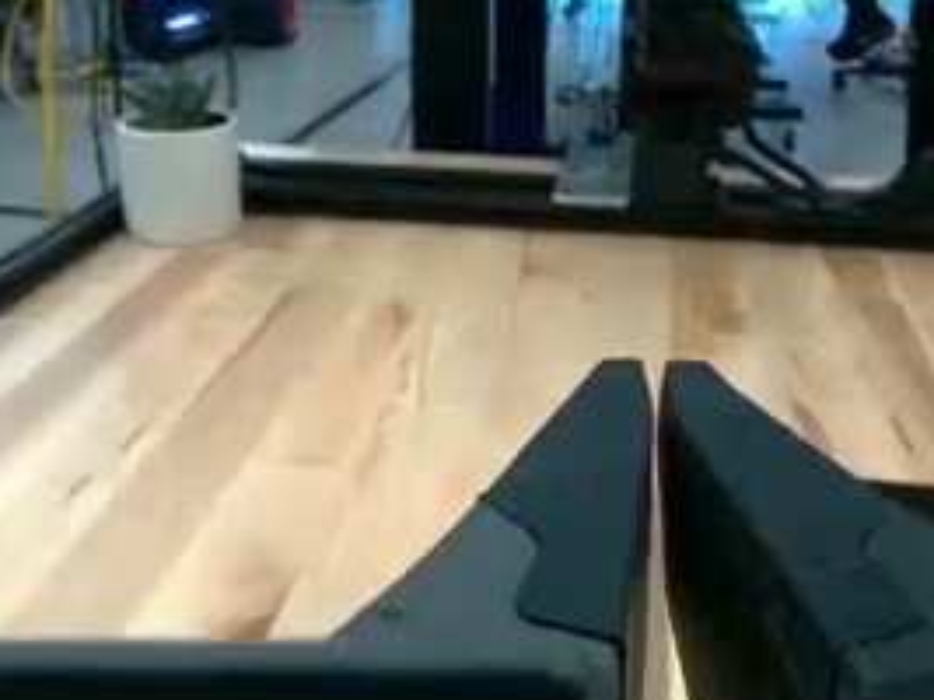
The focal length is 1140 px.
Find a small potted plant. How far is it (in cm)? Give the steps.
Position in the image: (176, 131)
Edges: (178, 68), (178, 243)
Size in the image = 243 − 68 = 175 px
True size ≈ 11.3 cm
Depth = focal length × true size / size in the image = 1140 × 11.3 / 175 = 73.6 cm
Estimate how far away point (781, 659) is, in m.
0.067
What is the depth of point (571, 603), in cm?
6.2
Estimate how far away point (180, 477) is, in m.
0.455
